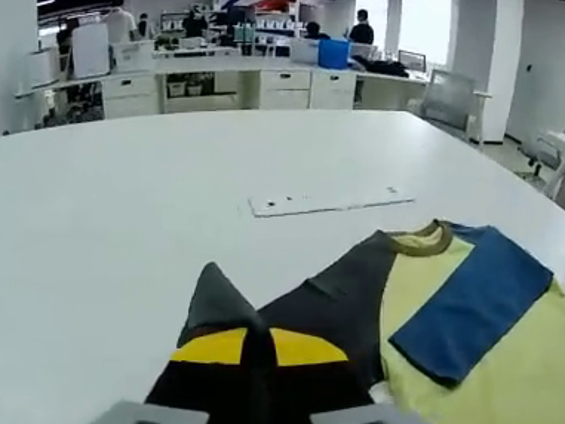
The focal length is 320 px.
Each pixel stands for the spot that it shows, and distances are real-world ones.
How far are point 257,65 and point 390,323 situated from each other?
236.7 centimetres

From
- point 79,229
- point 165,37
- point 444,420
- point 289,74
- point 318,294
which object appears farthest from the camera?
point 165,37

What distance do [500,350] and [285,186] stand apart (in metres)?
0.416

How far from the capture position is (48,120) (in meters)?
1.913

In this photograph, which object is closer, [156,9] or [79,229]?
[79,229]

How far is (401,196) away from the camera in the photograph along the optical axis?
534 mm

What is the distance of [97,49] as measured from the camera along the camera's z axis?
1666mm

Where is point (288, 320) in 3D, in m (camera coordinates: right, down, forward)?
(0.007, 0.106, 0.293)

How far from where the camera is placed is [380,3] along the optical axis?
5.413 m

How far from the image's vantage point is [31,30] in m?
1.769

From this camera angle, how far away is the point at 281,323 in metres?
0.290

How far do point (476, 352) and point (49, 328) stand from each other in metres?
0.438

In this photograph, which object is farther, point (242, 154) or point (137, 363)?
point (242, 154)

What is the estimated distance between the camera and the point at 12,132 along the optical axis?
1679mm

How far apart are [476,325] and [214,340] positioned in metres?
0.311

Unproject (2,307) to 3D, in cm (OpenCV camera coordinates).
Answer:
(-31.8, 11.7, 23.9)

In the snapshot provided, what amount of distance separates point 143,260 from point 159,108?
220.7 centimetres

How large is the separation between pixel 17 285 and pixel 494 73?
188.16 inches

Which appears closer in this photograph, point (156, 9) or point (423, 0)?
point (423, 0)

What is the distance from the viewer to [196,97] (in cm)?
439.8

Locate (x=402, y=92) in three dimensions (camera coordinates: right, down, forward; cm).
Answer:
(129.8, -124.2, 298.4)

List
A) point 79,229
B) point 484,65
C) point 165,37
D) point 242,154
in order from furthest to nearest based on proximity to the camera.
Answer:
point 165,37 → point 484,65 → point 242,154 → point 79,229

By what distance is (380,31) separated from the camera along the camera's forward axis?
5.610 m
